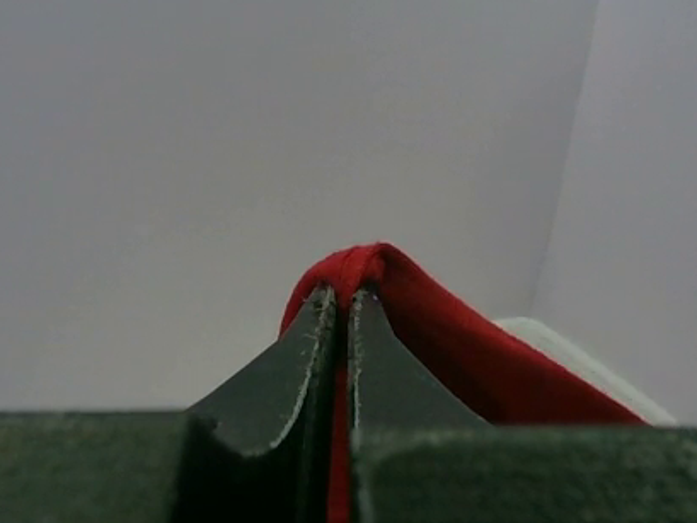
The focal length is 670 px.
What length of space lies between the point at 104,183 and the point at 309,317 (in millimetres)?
696

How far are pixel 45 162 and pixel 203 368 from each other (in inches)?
14.19

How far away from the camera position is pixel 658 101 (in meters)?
0.972

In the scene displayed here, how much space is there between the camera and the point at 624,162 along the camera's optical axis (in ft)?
3.426

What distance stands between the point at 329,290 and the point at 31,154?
0.668 meters

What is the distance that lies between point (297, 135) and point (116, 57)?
0.789ft

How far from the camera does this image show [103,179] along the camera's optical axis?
0.756m

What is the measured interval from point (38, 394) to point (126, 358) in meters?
0.108

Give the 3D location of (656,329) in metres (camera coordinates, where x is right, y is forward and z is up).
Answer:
(0.494, 1.048, -0.109)

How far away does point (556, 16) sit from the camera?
97.4cm

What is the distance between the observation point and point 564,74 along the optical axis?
3.395 ft

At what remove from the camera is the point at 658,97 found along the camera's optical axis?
3.183 feet

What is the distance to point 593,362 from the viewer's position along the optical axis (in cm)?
112.4

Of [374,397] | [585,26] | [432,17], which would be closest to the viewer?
[374,397]

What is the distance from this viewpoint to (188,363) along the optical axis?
925mm

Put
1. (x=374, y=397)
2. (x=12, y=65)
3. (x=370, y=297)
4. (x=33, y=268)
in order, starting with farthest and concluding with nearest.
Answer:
1. (x=33, y=268)
2. (x=12, y=65)
3. (x=370, y=297)
4. (x=374, y=397)

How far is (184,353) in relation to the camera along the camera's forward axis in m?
0.913

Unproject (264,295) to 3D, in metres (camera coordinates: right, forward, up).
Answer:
(-0.115, 0.937, -0.046)

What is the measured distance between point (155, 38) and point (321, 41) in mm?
202

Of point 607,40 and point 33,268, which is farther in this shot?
point 607,40

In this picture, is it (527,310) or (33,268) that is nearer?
(33,268)

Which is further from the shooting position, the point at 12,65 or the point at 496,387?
the point at 12,65

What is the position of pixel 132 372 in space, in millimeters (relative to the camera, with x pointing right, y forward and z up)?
(-280, 887, -143)
